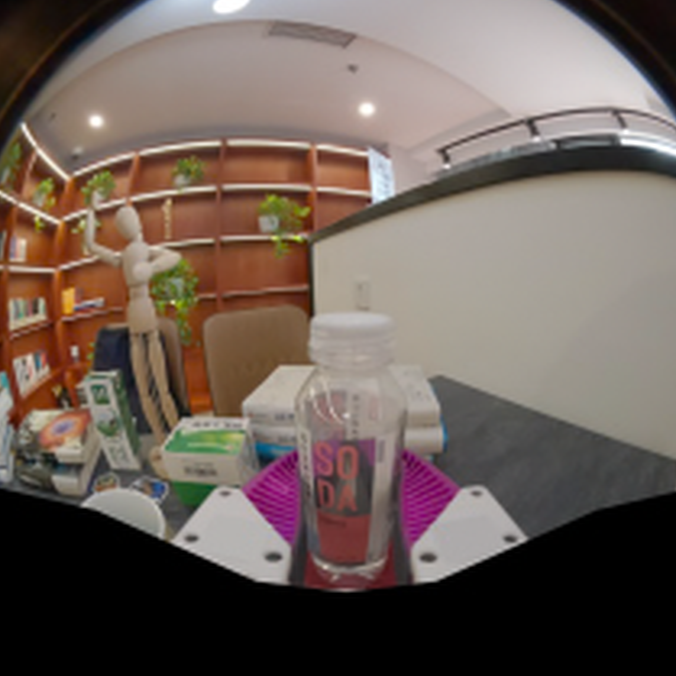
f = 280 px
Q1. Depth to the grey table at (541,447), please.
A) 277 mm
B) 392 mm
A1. A

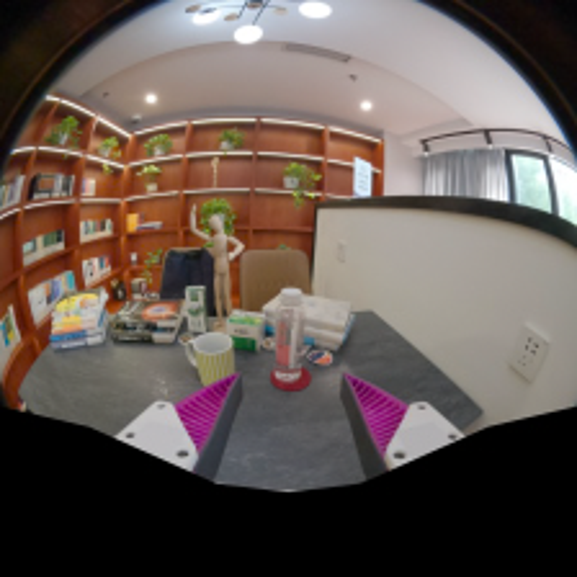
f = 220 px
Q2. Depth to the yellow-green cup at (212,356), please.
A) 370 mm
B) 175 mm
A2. A

